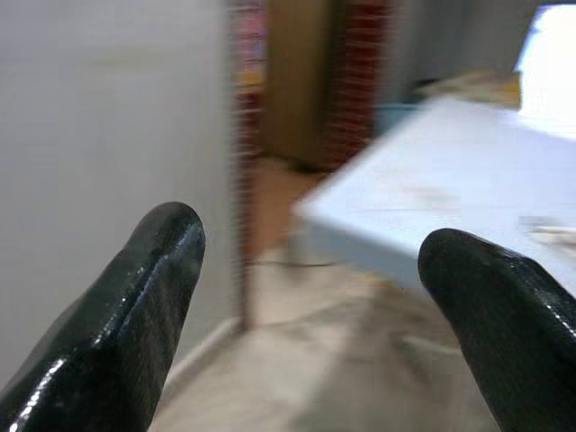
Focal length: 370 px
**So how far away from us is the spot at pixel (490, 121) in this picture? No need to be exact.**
84 centimetres.

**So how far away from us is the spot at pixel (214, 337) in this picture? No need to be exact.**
92 centimetres.

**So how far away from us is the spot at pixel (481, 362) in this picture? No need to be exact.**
8 centimetres.

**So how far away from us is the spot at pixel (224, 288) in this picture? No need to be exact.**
90 centimetres.

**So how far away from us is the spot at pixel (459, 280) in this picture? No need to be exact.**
9 centimetres.

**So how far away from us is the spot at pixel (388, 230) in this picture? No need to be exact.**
37 centimetres.

